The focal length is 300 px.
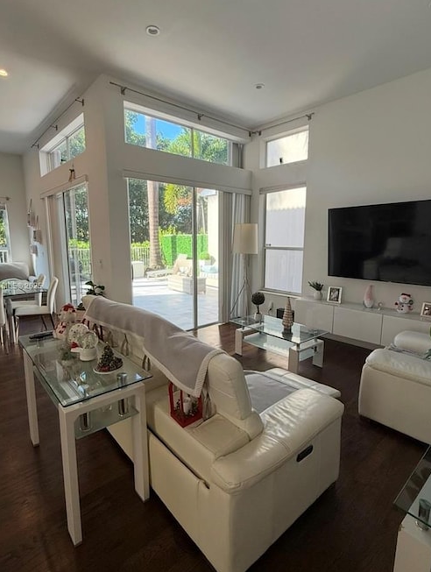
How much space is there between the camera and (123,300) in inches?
150

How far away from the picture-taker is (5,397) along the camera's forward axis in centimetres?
268

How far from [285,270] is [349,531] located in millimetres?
3895

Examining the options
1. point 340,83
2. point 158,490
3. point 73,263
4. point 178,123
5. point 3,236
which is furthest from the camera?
point 3,236

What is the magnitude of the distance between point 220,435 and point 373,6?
3.35 metres

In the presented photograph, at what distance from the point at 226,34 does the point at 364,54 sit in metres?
1.47

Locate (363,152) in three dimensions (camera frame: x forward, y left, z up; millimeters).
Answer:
(3907, -1918, 1734)

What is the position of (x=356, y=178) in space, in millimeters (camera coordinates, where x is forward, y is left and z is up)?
(3993, -1880, 1435)

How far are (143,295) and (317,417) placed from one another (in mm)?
3101

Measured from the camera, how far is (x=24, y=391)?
278 centimetres

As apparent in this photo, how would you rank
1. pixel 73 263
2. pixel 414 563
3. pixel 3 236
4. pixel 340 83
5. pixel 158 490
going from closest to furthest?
pixel 414 563
pixel 158 490
pixel 340 83
pixel 73 263
pixel 3 236

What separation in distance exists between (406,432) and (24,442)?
2742mm

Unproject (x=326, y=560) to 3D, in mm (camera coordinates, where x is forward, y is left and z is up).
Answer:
(1352, -500, -1245)

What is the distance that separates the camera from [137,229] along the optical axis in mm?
3937

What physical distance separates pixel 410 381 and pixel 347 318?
5.85 ft

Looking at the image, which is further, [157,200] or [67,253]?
[67,253]

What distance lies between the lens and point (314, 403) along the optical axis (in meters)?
1.65

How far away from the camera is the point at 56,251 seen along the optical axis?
18.0ft

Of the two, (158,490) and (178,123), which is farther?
(178,123)

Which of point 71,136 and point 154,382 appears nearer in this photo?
point 154,382

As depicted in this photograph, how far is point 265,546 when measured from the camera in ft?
4.24

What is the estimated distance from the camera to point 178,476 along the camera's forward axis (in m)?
1.37

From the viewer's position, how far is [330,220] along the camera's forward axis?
4.16 meters
